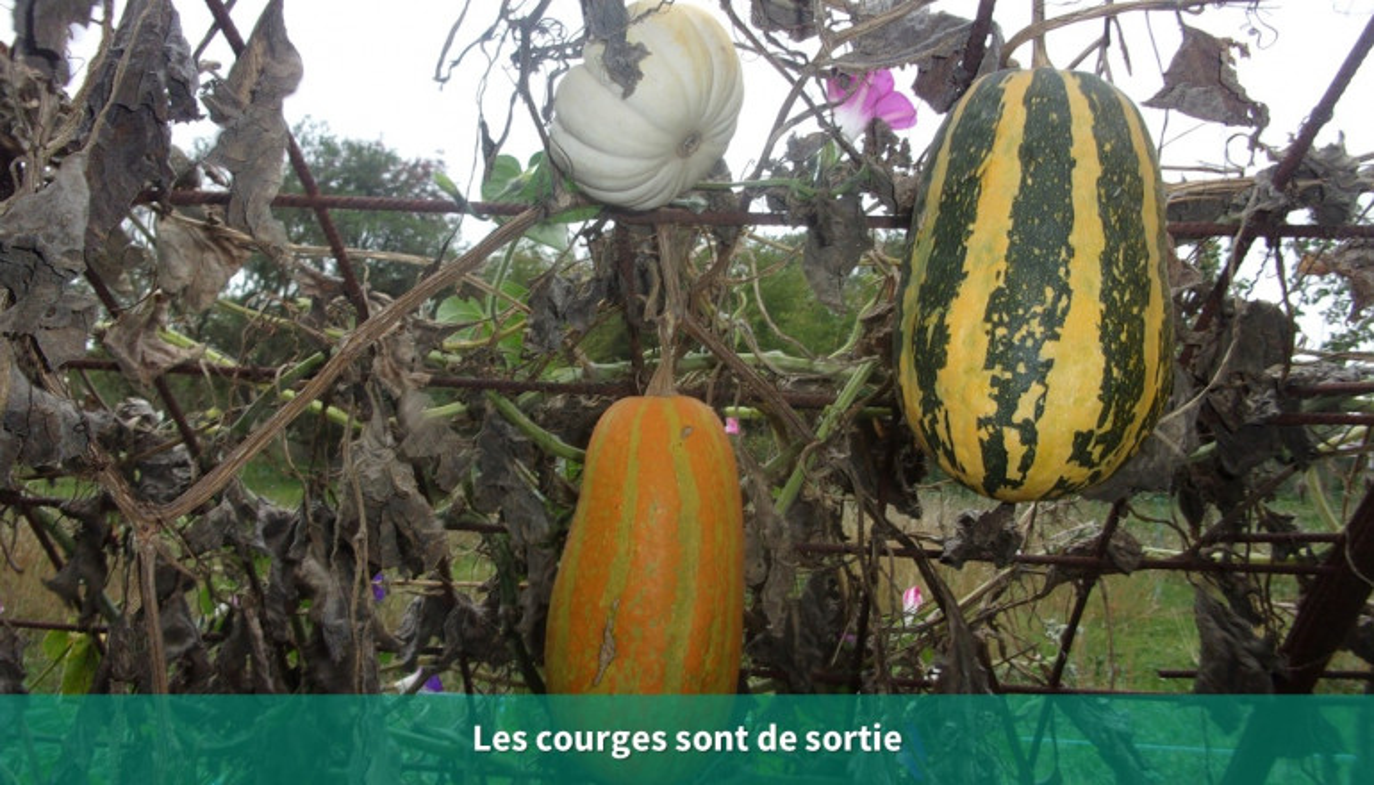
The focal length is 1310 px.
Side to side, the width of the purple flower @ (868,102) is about 5.6 cm.
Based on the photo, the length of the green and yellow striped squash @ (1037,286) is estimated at 22.0 cm.
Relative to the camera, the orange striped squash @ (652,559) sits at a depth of 72.6 cm.
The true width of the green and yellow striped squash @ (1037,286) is 13.8 cm.
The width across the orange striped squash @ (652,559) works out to 9.9 cm.
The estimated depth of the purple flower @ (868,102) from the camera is 81.5 cm.
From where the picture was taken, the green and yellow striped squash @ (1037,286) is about 66.2 cm away.
